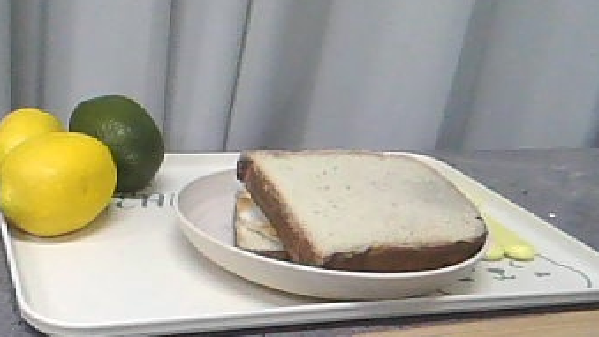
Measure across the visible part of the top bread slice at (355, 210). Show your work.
Physical size ≈ 13.7 cm
Opposite edges: (262, 210), (477, 210)
Apparent size = 477 - 262 = 215 px
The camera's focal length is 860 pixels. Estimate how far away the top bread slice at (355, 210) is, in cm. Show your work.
Depth = focal length · physical size / apparent size = 860 · 13.7 / 215 = 54.8 cm
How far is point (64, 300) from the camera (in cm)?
46.8
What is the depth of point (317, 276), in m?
0.457
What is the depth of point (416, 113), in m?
0.831
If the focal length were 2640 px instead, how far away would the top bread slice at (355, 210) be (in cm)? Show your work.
Depth = focal length · physical size / apparent size = 2640 · 13.7 / 215 = 168.2 cm
